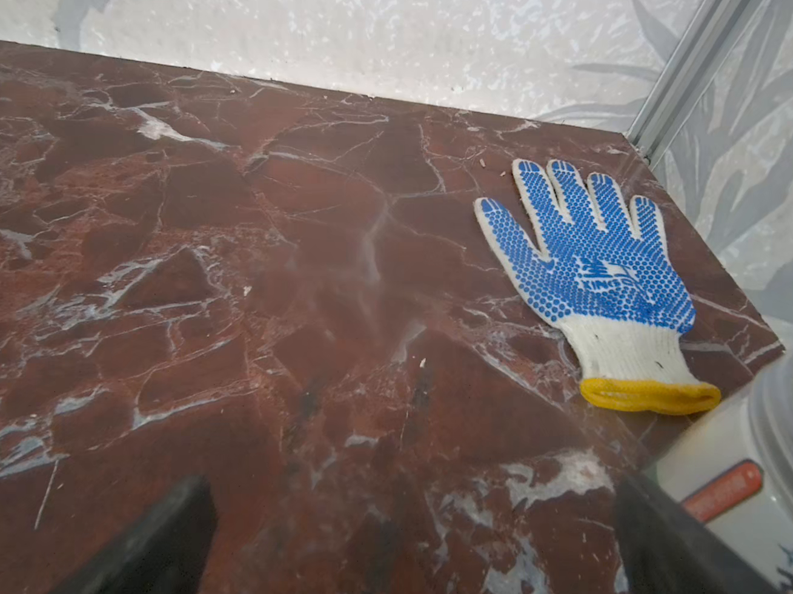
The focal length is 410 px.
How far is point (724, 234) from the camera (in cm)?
38.8
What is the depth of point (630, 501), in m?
0.087
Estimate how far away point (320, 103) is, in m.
0.371
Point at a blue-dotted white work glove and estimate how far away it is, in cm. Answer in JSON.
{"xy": [599, 283], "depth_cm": 26.9}
